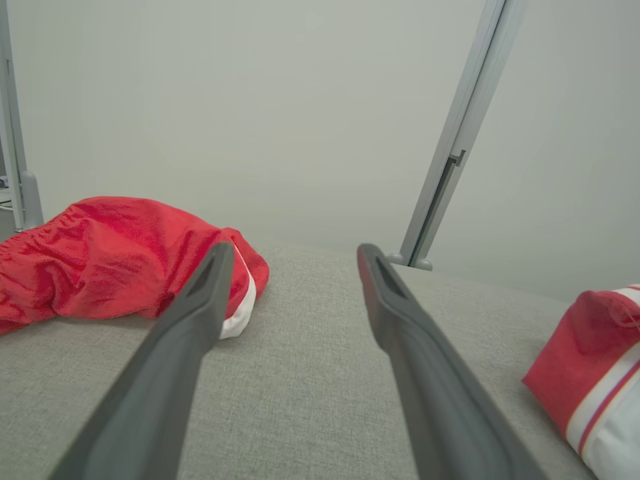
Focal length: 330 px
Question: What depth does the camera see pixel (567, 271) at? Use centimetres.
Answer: 78.4 cm

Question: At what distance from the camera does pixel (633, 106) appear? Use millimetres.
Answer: 624 mm

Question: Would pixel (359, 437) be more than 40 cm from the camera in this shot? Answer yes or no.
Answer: no

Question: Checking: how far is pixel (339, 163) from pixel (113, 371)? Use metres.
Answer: 0.588 m

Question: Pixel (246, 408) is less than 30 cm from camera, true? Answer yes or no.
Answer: yes

